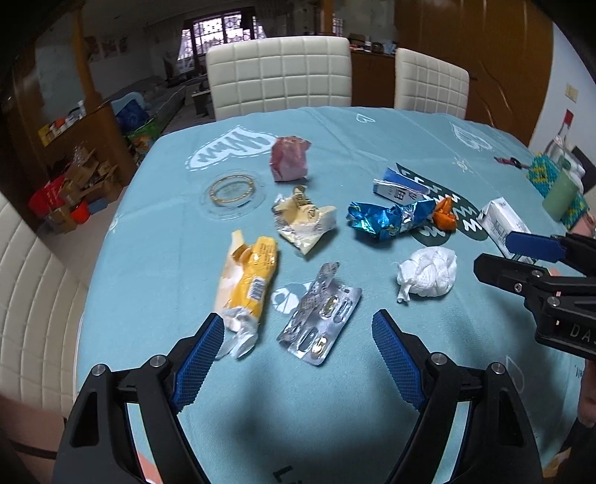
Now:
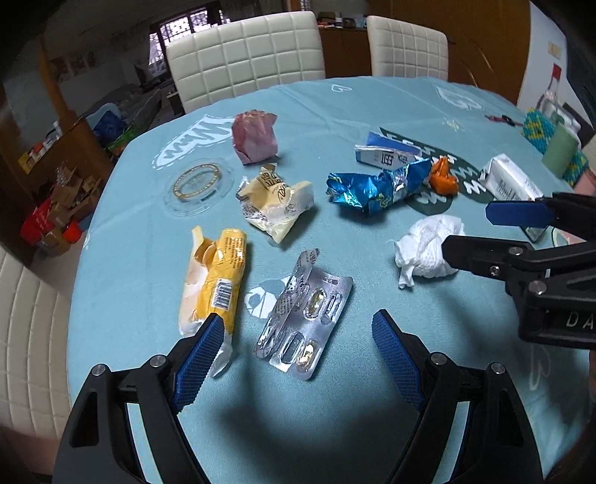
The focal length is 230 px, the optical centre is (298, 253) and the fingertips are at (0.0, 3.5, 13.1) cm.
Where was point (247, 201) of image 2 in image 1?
[280, 215]
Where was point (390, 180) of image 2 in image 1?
[400, 213]
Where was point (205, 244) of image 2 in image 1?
[243, 246]
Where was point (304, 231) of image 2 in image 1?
[325, 247]
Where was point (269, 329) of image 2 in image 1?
[294, 321]
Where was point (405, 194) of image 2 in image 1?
[410, 227]
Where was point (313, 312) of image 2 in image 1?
[327, 313]
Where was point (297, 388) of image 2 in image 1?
[309, 372]
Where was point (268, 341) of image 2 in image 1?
[295, 329]
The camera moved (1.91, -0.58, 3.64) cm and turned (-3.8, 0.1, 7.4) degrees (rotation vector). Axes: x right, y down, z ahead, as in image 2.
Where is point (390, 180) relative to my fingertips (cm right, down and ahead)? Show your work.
Match in image 1: (400, 213)
Lens distortion: small
Corrected for the turn = (400, 213) rotated by (3.8, -0.1, -7.4) degrees = (394, 184)
Parallax in x = 394 − 390 = 4 px, too small to triangulate
Estimated depth ≈ 16.9 cm
Right of the camera ≈ 7.5 cm
Down from the camera ≈ -5.9 cm
Offset = (right, down, depth) − fingertips = (7.5, -5.9, 16.9) − (0.0, 3.5, 13.1) = (7.5, -9.4, 3.8) cm
Would the fingertips close on that exact spot? no
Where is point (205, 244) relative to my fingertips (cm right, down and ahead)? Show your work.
Match in image 1: (243, 246)
Lens distortion: too large to triangulate
Estimated depth ≈ 15.8 cm
Right of the camera ≈ -6.8 cm
Down from the camera ≈ -0.6 cm
Offset = (right, down, depth) − fingertips = (-6.8, -0.6, 15.8) − (0.0, 3.5, 13.1) = (-6.8, -4.1, 2.7) cm
Would the fingertips close on that exact spot? no
